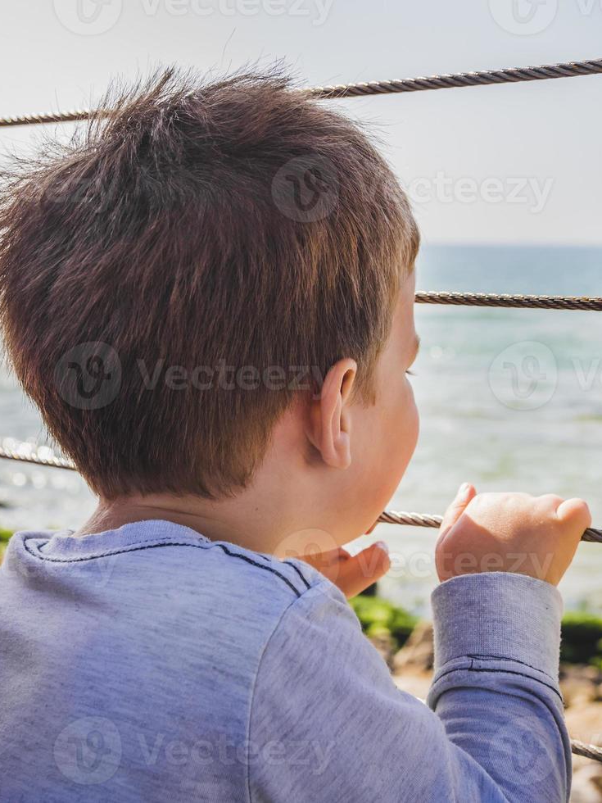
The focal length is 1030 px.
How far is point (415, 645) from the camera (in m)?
5.062
